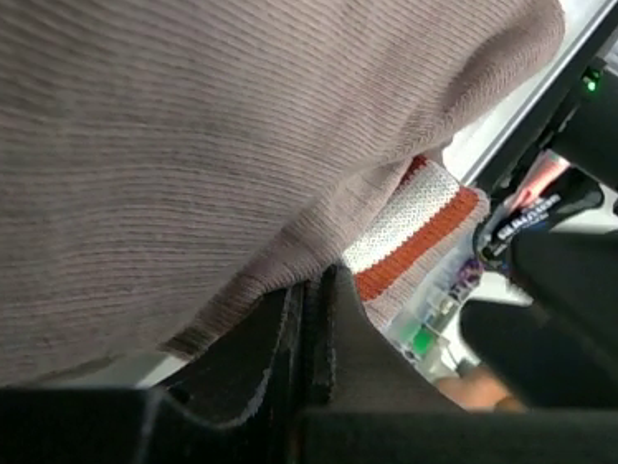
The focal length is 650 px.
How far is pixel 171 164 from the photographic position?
0.086 metres

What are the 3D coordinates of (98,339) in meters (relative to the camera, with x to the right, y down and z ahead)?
(-0.031, 0.016, 0.097)

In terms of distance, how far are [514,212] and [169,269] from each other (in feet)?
2.623

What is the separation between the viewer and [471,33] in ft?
0.406

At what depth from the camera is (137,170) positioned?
8.3cm

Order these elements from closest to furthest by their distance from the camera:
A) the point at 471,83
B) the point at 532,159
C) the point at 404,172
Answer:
the point at 471,83 → the point at 404,172 → the point at 532,159

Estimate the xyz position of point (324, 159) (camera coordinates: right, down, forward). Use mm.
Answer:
(3, -13, 118)

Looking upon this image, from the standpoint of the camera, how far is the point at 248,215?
108 mm

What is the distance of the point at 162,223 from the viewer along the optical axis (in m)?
0.093

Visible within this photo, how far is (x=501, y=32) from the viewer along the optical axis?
12.7cm

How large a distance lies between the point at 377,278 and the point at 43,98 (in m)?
0.104

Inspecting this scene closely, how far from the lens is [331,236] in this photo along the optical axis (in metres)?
0.139

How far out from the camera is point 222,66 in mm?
80

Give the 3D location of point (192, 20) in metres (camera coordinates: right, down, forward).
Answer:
(-0.013, -0.023, 0.071)

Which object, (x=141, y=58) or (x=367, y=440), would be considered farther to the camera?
(x=141, y=58)

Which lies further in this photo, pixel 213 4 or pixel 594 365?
pixel 594 365

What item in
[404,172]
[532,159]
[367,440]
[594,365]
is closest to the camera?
[367,440]

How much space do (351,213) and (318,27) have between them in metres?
0.059

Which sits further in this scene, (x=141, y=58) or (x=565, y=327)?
(x=565, y=327)

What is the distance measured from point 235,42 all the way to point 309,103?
2.5 cm

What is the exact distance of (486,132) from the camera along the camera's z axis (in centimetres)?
30.2

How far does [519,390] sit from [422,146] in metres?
0.081

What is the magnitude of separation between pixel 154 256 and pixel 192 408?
0.030 m
